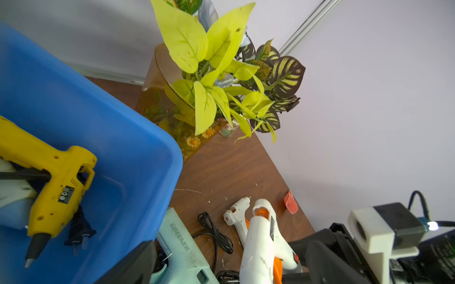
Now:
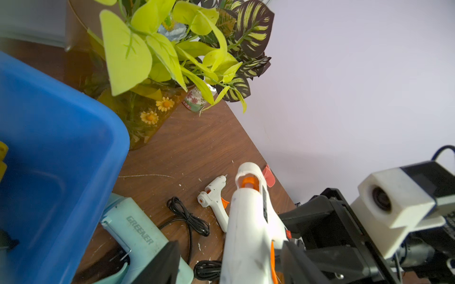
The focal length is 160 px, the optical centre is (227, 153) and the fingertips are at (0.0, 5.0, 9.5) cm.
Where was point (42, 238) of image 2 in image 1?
[109, 231]
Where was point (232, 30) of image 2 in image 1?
[267, 75]
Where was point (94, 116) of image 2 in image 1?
[160, 141]
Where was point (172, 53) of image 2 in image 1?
[225, 100]
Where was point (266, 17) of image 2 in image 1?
[298, 69]
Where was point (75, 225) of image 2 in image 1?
[147, 222]
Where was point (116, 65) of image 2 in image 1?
[199, 116]
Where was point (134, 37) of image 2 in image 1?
[207, 95]
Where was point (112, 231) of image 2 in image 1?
[158, 234]
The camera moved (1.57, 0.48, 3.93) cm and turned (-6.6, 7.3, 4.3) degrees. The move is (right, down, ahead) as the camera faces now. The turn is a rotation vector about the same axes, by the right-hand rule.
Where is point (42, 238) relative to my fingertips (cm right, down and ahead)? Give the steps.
Match in image 1: (109, 231)
Lens distortion: small
With the camera's turn undone = (109, 231) rotated by (6.6, -7.3, -4.3) degrees = (88, 226)
Parallax in x = 88 - 42 = 46 px
Pixels from centre = 88 - 227 = -139 px
Depth = (focal length * move right - pixels from centre * move ahead) / parallax = (160 * 1.57 - (-139) * 3.93) / 46 = (251.2 - (-546.27)) / 46 = 797.47 / 46 = 17.3 cm
Right of the camera ~ -20.2 cm
Down from the camera ~ 8.6 cm
From the fingertips = (right, down, depth) - fingertips = (-20.2, 8.6, 17.3) - (0.0, 5.0, 9.5) = (-20.2, 3.6, 7.8) cm
Between the fingers? no
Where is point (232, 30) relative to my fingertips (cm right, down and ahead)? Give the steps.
Match in image 1: (267, 75)
Lens distortion: small, but non-square pixels can throw off triangulation
Estimated depth ~ 23.5 cm
Right of the camera ~ 0.7 cm
Down from the camera ~ -17.1 cm
From the fingertips = (right, down, depth) - fingertips = (0.7, -17.1, 23.5) - (0.0, 5.0, 9.5) = (0.7, -22.1, 14.0) cm
Between the fingers? no
